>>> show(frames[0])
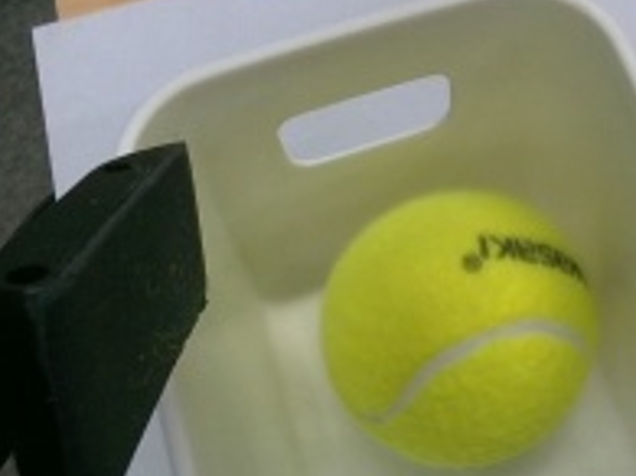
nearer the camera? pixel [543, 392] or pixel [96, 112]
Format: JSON {"answer": "pixel [543, 392]"}
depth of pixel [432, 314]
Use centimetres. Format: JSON {"answer_cm": 14.5}
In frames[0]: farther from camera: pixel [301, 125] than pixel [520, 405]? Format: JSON {"answer": true}
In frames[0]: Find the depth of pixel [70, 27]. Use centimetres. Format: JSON {"answer_cm": 27.7}
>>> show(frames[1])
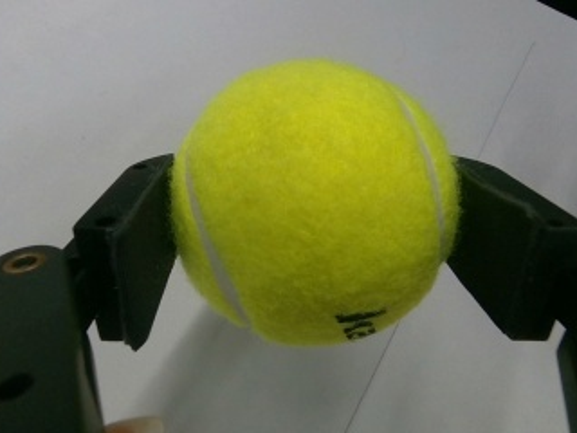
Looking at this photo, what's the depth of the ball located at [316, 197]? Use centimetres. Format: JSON {"answer_cm": 7.5}
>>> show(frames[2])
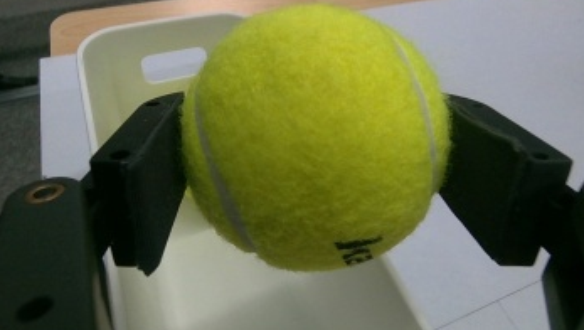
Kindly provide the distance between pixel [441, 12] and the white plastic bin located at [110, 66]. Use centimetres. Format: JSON {"answer_cm": 36.3}
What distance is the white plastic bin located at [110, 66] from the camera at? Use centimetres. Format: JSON {"answer_cm": 20.8}
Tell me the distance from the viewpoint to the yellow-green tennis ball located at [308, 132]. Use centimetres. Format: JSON {"answer_cm": 7.6}
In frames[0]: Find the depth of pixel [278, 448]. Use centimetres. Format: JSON {"answer_cm": 17.5}
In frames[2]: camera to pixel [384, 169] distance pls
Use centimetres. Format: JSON {"answer_cm": 7.8}
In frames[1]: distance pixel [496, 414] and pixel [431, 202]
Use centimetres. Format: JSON {"answer_cm": 11.9}
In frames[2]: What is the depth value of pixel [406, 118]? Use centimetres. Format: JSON {"answer_cm": 8.0}
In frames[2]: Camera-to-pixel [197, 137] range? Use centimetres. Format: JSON {"answer_cm": 8.8}
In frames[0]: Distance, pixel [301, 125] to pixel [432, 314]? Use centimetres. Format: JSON {"answer_cm": 11.3}
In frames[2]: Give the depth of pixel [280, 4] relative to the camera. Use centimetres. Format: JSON {"answer_cm": 42.4}
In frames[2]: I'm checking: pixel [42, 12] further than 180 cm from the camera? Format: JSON {"answer": false}
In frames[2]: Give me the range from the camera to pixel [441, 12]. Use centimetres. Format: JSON {"answer_cm": 41.1}
